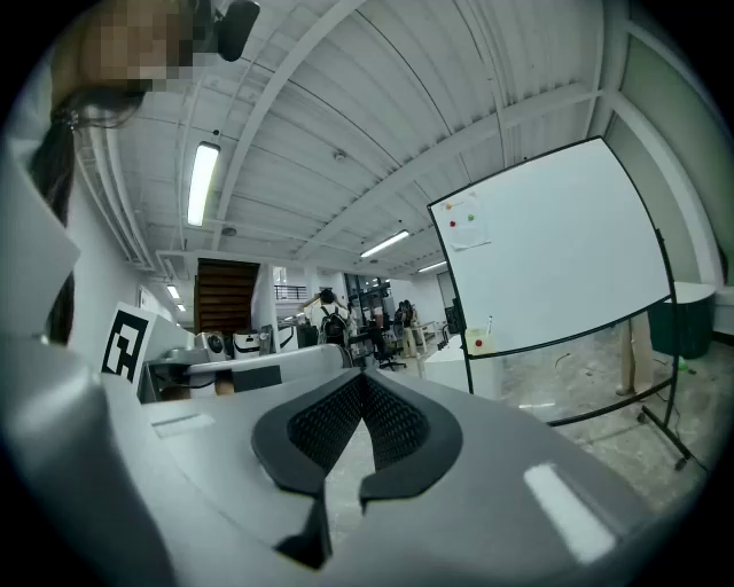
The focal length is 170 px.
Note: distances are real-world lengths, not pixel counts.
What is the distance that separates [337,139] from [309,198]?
90.3 cm

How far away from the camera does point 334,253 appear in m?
3.700

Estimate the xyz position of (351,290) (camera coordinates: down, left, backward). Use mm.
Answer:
(18, 455, -4537)

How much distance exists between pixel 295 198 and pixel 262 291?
2090 mm

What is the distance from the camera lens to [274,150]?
1268mm

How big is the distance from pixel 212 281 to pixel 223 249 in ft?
3.382

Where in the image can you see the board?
[551,258]

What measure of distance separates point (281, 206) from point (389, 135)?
158.0 centimetres

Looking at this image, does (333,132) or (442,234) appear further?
(333,132)

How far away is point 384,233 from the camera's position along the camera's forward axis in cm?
333.9

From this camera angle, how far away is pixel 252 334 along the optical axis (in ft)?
9.639

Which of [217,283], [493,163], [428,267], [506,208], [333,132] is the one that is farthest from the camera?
[428,267]

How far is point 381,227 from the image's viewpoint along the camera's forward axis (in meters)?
3.114

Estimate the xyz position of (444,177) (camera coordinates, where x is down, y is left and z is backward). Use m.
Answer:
(-1.532, -1.025, -2.003)

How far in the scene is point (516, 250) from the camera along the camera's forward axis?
62.5cm

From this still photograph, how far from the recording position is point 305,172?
1.634m

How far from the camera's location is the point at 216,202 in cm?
152.2

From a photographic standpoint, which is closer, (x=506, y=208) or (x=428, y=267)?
(x=506, y=208)

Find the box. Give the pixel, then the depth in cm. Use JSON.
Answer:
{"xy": [477, 339], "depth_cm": 66.2}
